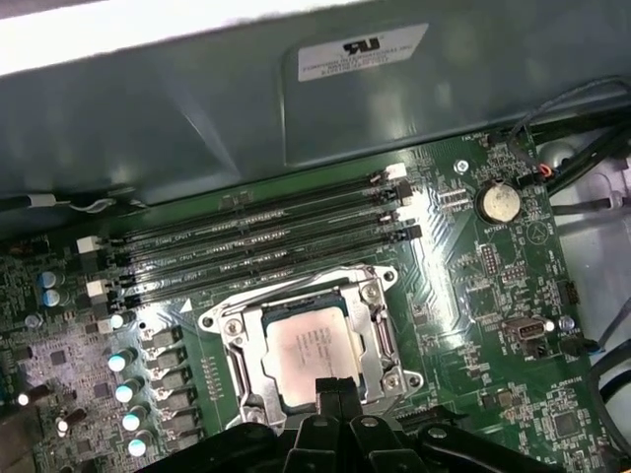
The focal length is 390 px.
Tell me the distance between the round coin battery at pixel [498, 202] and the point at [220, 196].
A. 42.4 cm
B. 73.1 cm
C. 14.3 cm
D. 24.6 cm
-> C
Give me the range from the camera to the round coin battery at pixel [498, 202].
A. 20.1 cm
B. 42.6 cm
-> A
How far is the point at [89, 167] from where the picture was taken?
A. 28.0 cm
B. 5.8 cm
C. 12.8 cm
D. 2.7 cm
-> C
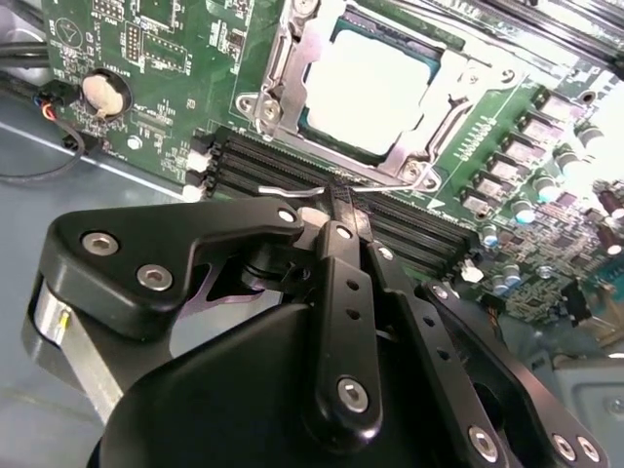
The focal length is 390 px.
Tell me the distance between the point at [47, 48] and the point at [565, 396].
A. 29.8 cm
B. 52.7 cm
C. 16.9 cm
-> A
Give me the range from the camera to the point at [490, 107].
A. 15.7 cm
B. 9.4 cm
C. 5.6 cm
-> A
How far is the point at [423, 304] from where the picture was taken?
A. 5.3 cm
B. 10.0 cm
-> B
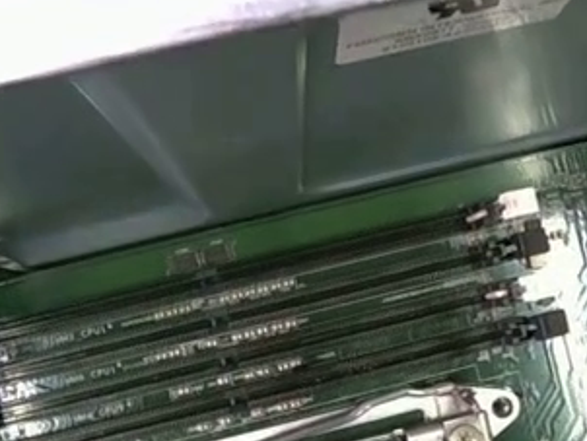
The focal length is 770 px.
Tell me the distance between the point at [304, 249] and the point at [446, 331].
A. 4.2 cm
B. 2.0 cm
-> A
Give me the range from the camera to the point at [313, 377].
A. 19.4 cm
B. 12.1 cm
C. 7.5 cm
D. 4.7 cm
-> A
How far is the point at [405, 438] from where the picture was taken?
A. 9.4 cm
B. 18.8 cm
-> B
